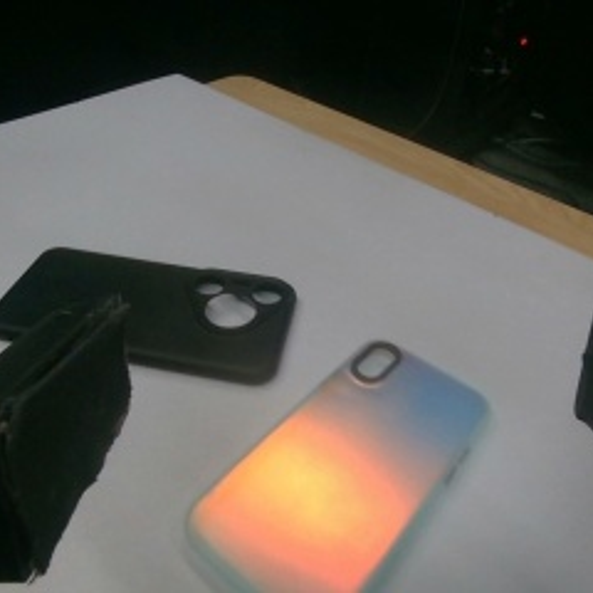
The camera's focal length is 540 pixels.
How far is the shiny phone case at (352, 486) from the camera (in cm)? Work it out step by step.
True size: about 7.2 cm
Endpoints: (287, 421), (402, 536)
Apparent size = sqrt((402 - 287)^2 + (536 - 421)^2) = 163 px
Depth = focal length * true size / apparent size = 540 * 7.2 / 163 = 23.9 cm
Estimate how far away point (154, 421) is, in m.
0.258
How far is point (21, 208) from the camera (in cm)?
39.0
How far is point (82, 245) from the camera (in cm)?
36.0
